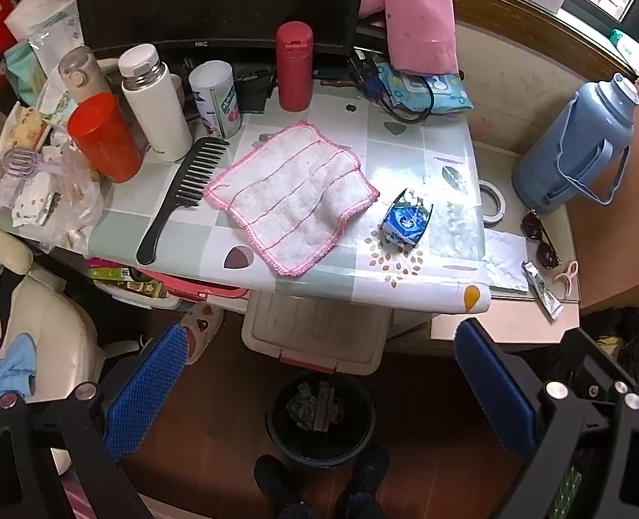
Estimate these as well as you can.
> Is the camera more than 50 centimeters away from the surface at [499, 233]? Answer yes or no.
Yes
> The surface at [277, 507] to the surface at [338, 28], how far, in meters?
1.269
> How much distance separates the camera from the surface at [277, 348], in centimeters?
57.6
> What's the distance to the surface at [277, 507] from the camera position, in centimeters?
82.6
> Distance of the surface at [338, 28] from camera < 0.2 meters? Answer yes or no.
No
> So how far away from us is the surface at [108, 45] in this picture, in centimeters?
39.7
